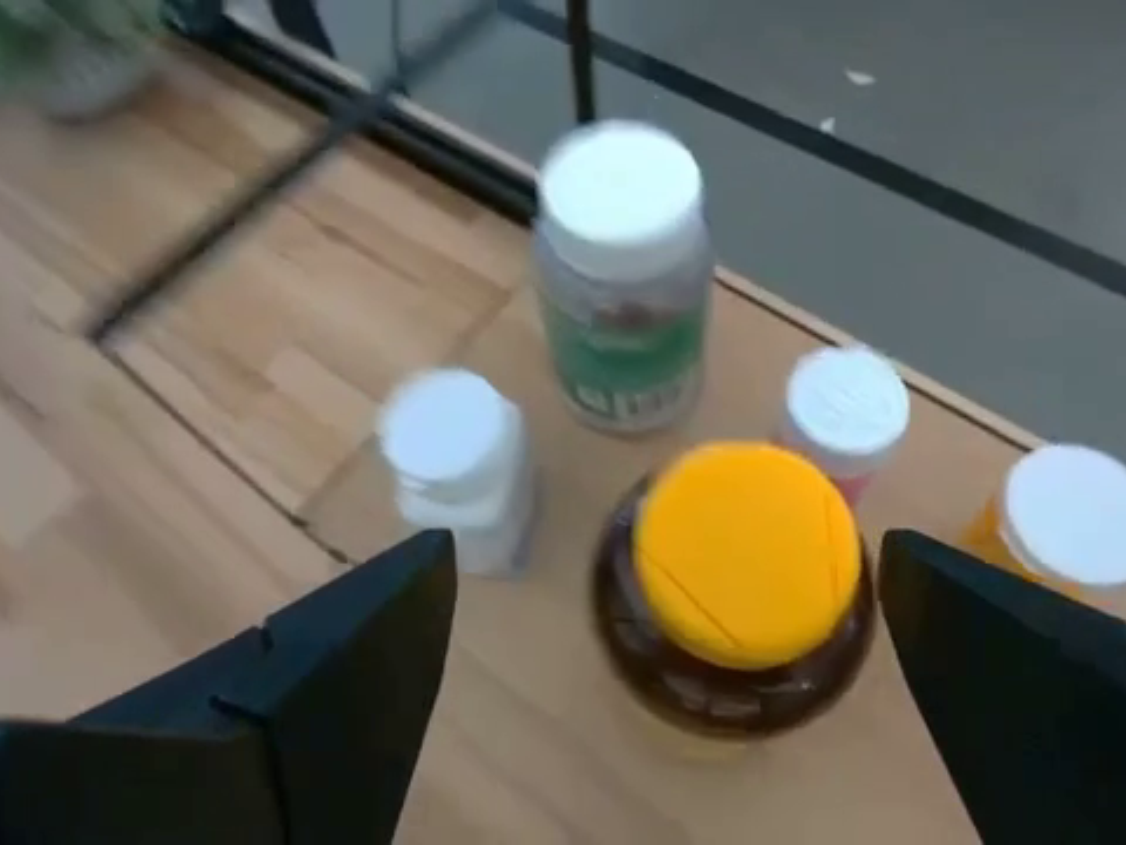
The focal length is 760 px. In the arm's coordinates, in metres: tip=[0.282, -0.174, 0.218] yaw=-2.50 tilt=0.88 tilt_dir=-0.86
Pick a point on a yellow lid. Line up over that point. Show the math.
Yellow lid: pixel (747, 564)
Going straight down, the gripper lands at: (676, 646)
Error right in the image ≈ 0.014 m
Error up in the image ≈ 0.014 m
Image right, in the arm's axes = (cos(yaw), sin(yaw)) = (cos(-2.50), sin(-2.50)) = (-0.801, -0.598)
Image up, in the arm's axes = (-sin(yaw), cos(yaw)) = (0.598, -0.801)
Move = error right × image right + error up × image up = 0.014 × (-0.801, -0.598) + 0.014 × (0.598, -0.801) = (-0.003, -0.020) m
Goal = tip + move = (0.282, -0.174) + (-0.003, -0.020) = (0.279, -0.194) m
Distance to move = √((-0.003)² + (-0.020)²) = 0.02022 m
Lined up before moving (within 0.02 m)? 0.02022 ≥ 0.02, so no
